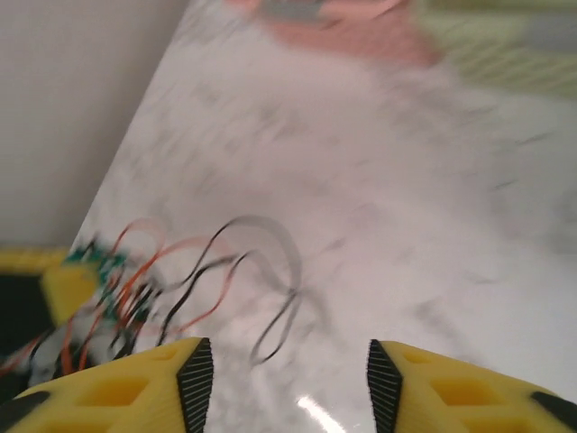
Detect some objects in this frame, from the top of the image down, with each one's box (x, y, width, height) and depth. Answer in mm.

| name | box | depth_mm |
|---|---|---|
| light green plastic basket | [414, 0, 163, 97] | 172 |
| pink plastic basket | [228, 0, 212, 66] | 254 |

